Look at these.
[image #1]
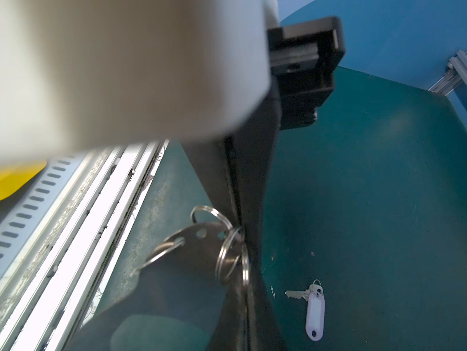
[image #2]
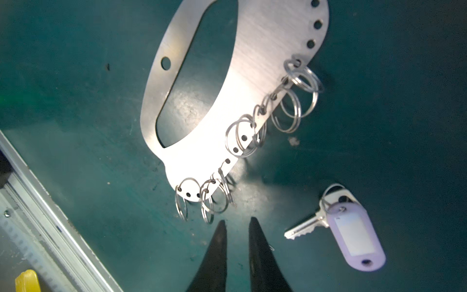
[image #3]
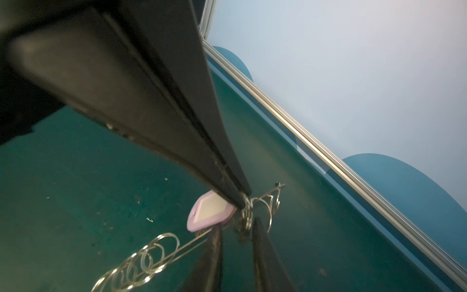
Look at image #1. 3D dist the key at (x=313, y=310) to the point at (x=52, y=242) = 33.7 cm
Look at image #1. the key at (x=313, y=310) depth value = 26.0 cm
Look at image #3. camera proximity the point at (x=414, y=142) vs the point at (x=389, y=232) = the point at (x=414, y=142)
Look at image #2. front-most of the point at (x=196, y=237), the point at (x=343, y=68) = the point at (x=343, y=68)
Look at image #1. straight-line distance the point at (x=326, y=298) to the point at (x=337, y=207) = 13.2 cm
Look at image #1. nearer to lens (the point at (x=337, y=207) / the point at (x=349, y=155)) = the point at (x=337, y=207)
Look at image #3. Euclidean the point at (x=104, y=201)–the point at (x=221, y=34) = 73.0 cm
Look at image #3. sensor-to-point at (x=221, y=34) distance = 75.1 cm
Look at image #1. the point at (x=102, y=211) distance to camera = 28.4 cm
